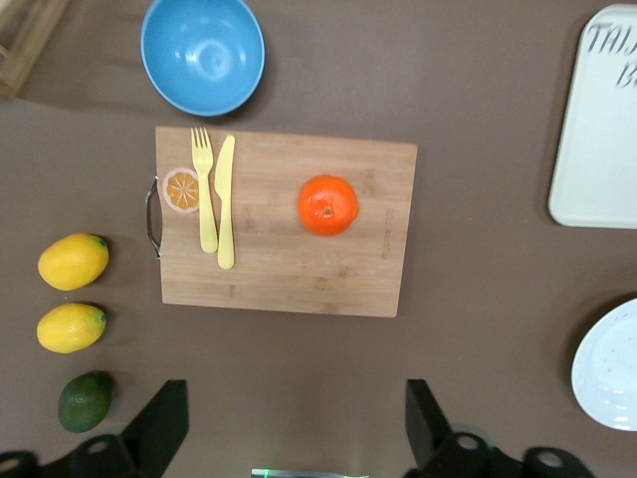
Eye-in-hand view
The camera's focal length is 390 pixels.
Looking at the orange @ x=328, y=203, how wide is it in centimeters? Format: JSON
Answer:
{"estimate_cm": 7.1}
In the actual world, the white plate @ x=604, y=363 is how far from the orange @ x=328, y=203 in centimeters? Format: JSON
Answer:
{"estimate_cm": 49.4}
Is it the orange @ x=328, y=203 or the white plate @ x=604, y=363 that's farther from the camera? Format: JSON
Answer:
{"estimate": "white plate"}
